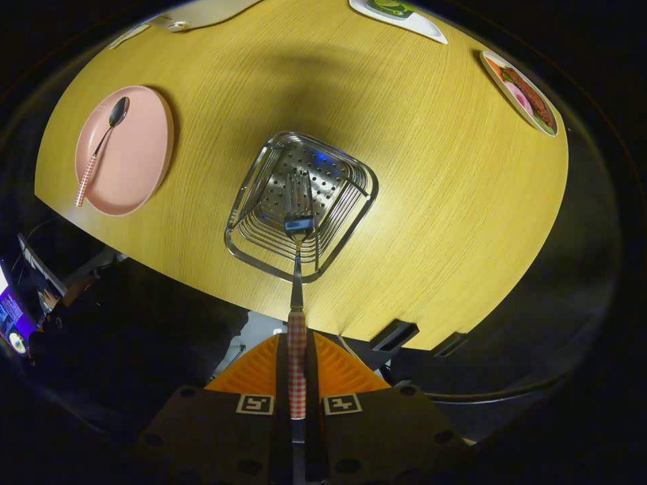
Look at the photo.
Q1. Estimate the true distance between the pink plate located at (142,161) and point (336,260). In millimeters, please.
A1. 280 mm

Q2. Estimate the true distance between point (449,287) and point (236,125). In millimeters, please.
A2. 361 mm

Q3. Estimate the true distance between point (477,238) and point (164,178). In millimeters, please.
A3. 408 mm

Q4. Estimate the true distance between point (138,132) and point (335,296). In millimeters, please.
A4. 360 mm

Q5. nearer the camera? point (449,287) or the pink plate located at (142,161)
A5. the pink plate located at (142,161)

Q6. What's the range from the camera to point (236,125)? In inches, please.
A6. 7.1 in

